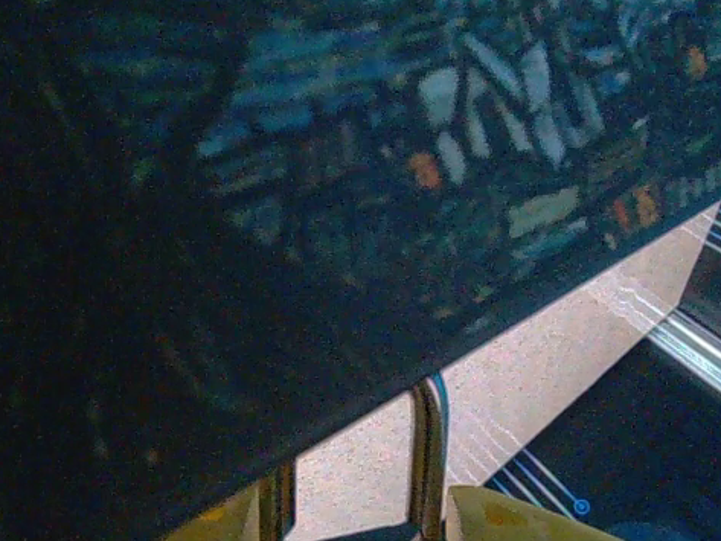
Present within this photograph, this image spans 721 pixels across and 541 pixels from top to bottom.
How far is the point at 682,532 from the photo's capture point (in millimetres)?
679

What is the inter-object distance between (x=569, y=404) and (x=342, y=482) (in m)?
0.420

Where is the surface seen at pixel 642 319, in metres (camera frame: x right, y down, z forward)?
(0.334, 0.058, 0.708)

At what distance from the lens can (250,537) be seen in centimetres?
7.6

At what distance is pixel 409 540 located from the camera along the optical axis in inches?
3.34

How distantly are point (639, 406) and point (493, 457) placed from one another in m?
0.234

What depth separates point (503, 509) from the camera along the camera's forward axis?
8.0cm

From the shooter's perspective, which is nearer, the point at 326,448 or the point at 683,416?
the point at 326,448

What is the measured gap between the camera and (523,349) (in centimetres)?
50.1

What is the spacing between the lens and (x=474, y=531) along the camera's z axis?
7.3 centimetres

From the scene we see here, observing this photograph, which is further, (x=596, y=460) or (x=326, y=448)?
(x=596, y=460)

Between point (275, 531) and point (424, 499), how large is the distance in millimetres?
22

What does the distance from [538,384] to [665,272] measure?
18.9cm

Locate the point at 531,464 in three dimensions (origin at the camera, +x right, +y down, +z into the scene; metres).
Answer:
(0.219, 0.249, 0.756)

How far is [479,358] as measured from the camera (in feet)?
1.478

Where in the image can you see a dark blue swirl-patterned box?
[314,163]

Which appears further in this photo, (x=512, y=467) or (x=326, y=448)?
(x=512, y=467)

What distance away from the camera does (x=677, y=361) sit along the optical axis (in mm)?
785
